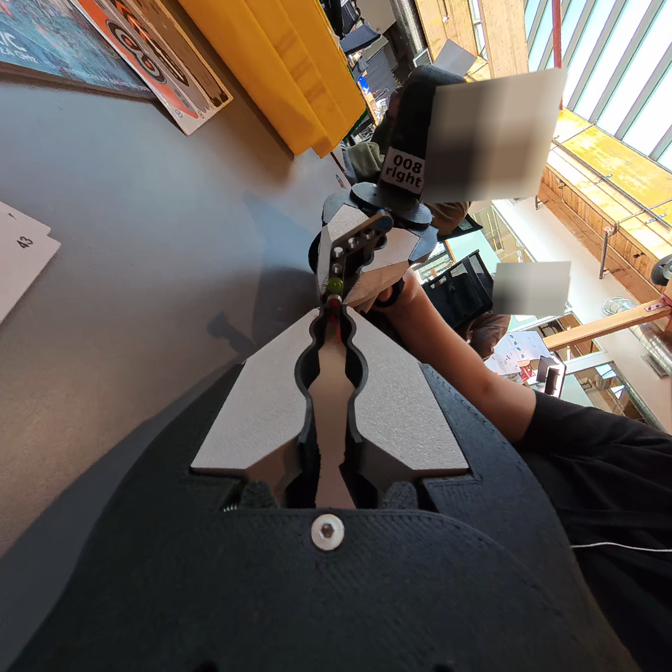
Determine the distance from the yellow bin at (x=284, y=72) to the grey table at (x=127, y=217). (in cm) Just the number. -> 28.2
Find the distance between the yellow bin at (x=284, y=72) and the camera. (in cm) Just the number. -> 29.5
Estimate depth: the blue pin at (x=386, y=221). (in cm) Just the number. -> 13.1
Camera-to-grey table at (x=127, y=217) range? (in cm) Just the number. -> 12.7
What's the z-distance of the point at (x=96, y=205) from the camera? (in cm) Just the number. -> 11.7
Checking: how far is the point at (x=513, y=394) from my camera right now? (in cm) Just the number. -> 40.3
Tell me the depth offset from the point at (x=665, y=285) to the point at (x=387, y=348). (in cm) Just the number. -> -347.4
